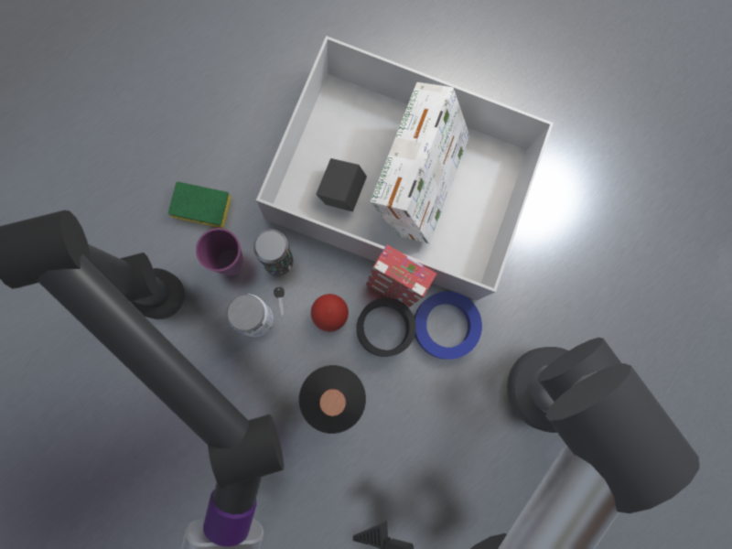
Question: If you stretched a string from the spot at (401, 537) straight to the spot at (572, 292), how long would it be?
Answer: Best guess: 51.3 cm.

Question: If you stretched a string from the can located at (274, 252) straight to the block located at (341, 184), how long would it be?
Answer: Best guess: 18.3 cm.

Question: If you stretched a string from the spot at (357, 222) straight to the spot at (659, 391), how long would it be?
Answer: Best guess: 60.6 cm.

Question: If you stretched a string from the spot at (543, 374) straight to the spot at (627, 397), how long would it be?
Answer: Best guess: 25.4 cm.

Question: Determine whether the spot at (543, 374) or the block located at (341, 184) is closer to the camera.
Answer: The spot at (543, 374).

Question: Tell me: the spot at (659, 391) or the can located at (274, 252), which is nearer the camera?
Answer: Pretty sure it's the can located at (274, 252).

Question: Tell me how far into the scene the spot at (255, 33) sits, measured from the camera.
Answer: 109.3 cm from the camera.

